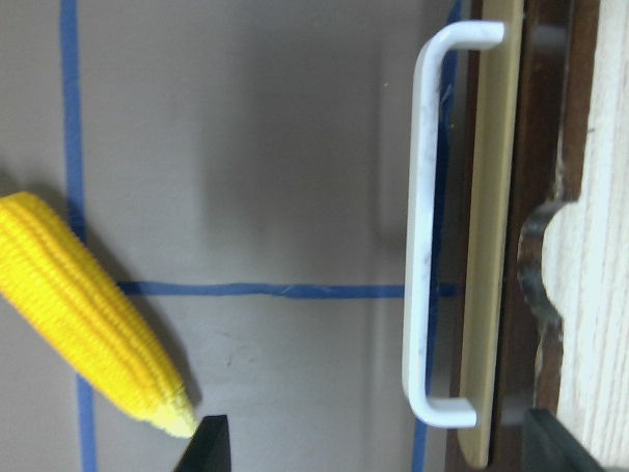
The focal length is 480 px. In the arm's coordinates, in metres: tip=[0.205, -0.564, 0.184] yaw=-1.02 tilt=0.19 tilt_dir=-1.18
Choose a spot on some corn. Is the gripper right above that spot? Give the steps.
Corn: pixel (56, 284)
Spot straight below the gripper: (306, 296)
Error right in the image ≈ -0.144 m
Error up in the image ≈ 0.027 m
Image right, in the arm's axes = (cos(yaw), sin(yaw)) = (cos(-1.02), sin(-1.02)) = (0.523, -0.852)
Image up, in the arm's axes = (-sin(yaw), cos(yaw)) = (0.852, 0.523)
Move = error right × image right + error up × image up = -0.144 × (0.523, -0.852) + 0.027 × (0.852, 0.523) = (-0.052, 0.137) m
Target = tip + move = (0.205, -0.564) + (-0.052, 0.137) = (0.153, -0.427) m
Length of the move = √((-0.052)² + 0.137²) = 0.147 m
Lined up (within 0.02 m)? 0.147 ≥ 0.02, so no
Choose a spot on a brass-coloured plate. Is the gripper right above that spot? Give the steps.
Brass-coloured plate: pixel (499, 62)
Spot straight below the gripper: (306, 296)
Error right in the image ≈ 0.054 m
Error up in the image ≈ 0.122 m
Image right, in the arm's axes = (cos(yaw), sin(yaw)) = (cos(-1.02), sin(-1.02)) = (0.523, -0.852)
Image up, in the arm's axes = (-sin(yaw), cos(yaw)) = (0.852, 0.523)
Move = error right × image right + error up × image up = 0.054 × (0.523, -0.852) + 0.122 × (0.852, 0.523) = (0.132, 0.018) m
Target = tip + move = (0.205, -0.564) + (0.132, 0.018) = (0.337, -0.546) m
Length of the move = √(0.132² + 0.018²) = 0.133 m
Lined up (within 0.02 m)? 0.133 ≥ 0.02, so no
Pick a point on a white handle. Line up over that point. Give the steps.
White handle: pixel (471, 35)
Spot straight below the gripper: (306, 296)
Error right in the image ≈ 0.045 m
Error up in the image ≈ 0.132 m
Image right, in the arm's axes = (cos(yaw), sin(yaw)) = (cos(-1.02), sin(-1.02)) = (0.523, -0.852)
Image up, in the arm's axes = (-sin(yaw), cos(yaw)) = (0.852, 0.523)
Move = error right × image right + error up × image up = 0.045 × (0.523, -0.852) + 0.132 × (0.852, 0.523) = (0.136, 0.031) m
Target = tip + move = (0.205, -0.564) + (0.136, 0.031) = (0.341, -0.533) m
Length of the move = √(0.136² + 0.031²) = 0.139 m
Lined up before moving (within 0.02 m)? 0.139 ≥ 0.02, so no
